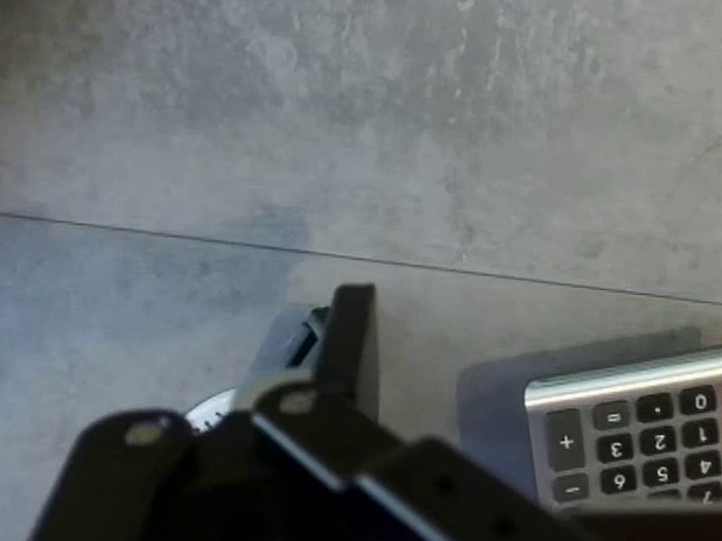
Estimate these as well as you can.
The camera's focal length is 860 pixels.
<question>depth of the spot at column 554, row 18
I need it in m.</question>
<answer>0.310</answer>
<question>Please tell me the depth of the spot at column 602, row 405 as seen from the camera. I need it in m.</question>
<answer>0.321</answer>
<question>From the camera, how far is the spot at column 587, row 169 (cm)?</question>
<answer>32.9</answer>
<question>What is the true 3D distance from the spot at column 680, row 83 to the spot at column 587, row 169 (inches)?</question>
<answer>1.9</answer>
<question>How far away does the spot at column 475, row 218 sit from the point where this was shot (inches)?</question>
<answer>13.3</answer>
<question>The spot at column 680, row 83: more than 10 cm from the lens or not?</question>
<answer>Yes.</answer>
